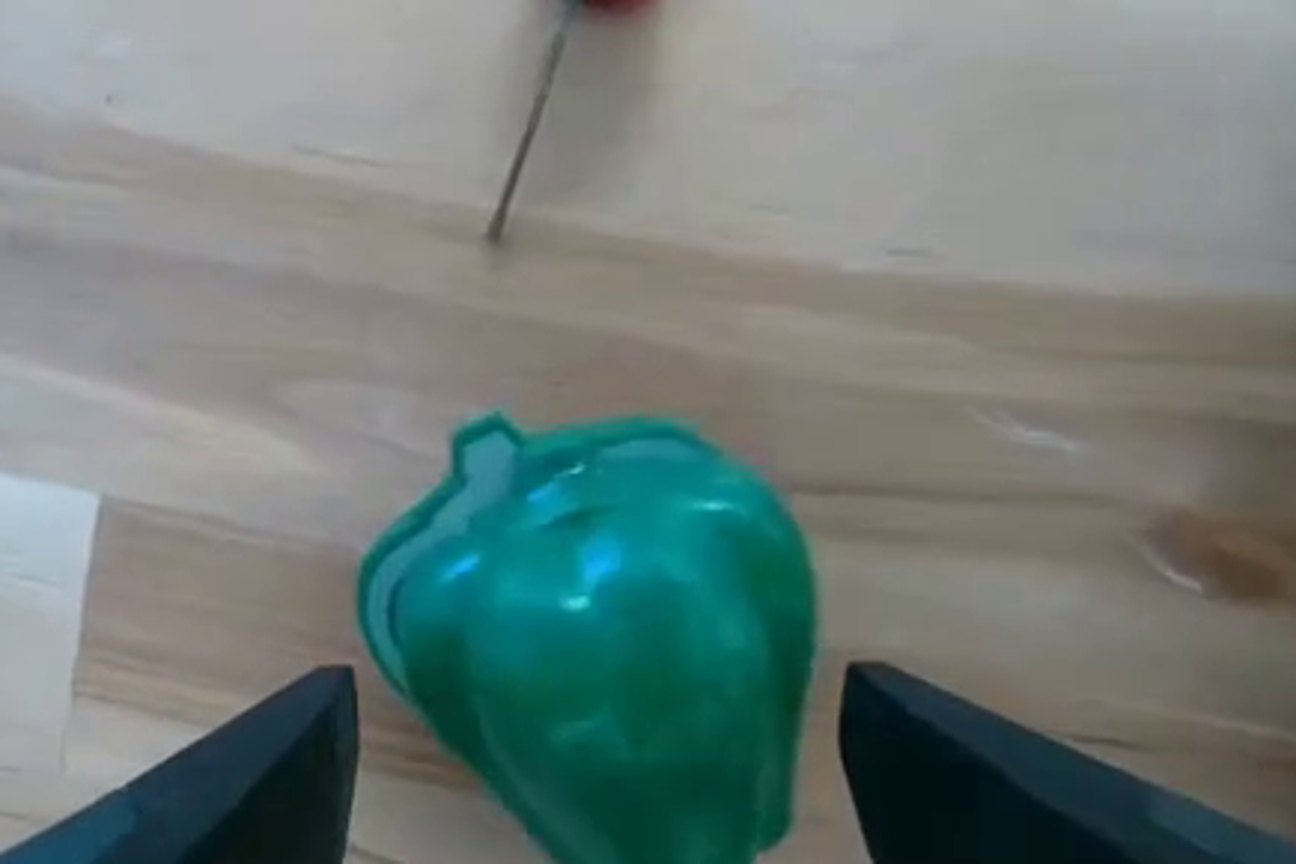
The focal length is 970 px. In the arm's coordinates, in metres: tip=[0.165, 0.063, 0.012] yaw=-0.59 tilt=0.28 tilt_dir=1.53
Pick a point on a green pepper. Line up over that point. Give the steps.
Green pepper: pixel (597, 648)
Spot straight below the gripper: (607, 708)
Offset right in the image ~ 0.000 m
Offset up in the image ~ 0.011 m
Image right, in the arm's axes = (cos(yaw), sin(yaw)) = (cos(-0.59), sin(-0.59)) = (0.831, -0.556)
Image up, in the arm's axes = (-sin(yaw), cos(yaw)) = (0.556, 0.831)
Move = offset right * image right + offset up * image up = 0.000 * (0.831, -0.556) + 0.011 * (0.556, 0.831) = (0.006, 0.009) m
Target = tip + move = (0.165, 0.063) + (0.006, 0.009) = (0.171, 0.072) m
Length of the move = sqrt(0.006**2 + 0.009**2) = 0.011 m
Already lined up (within 0.02 m)? 0.011 < 0.02, so yes
